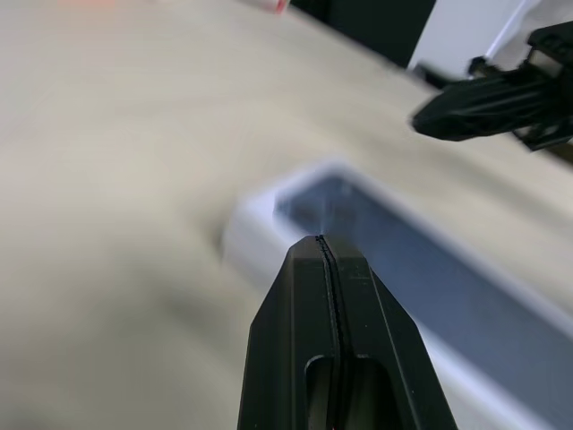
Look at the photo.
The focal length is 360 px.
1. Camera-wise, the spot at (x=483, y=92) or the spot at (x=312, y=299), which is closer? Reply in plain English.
Closer: the spot at (x=312, y=299)
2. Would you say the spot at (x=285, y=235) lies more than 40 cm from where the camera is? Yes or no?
no
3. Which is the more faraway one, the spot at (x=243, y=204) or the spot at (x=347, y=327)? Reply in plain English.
Looks like the spot at (x=243, y=204).
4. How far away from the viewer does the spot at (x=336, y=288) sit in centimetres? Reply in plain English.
I'd estimate 6.7 cm.
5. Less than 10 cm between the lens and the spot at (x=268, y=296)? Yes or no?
yes
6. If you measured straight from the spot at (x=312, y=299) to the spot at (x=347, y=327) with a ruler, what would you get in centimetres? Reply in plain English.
Looks like 0.8 cm.
